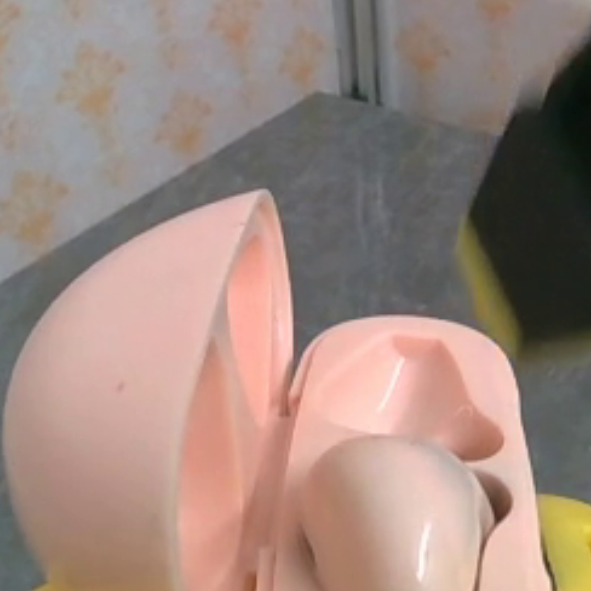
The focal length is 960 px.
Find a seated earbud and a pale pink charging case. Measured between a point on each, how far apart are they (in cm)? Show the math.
Seated earbud: pixel (396, 512), depth ≈ 6.1 cm
Pale pink charging case: pixel (161, 439), depth ≈ 5.5 cm
Offset in the image plane ≈ 1.5 cm
Depth offset = 6.1 − 5.5 = 0.6 cm
Distance = √(offset in the image plane² + depth offset²) = √(1.5² + 0.6²) = 1.6 cm
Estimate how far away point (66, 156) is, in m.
0.632
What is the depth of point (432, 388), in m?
0.091
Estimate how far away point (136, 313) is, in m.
0.064
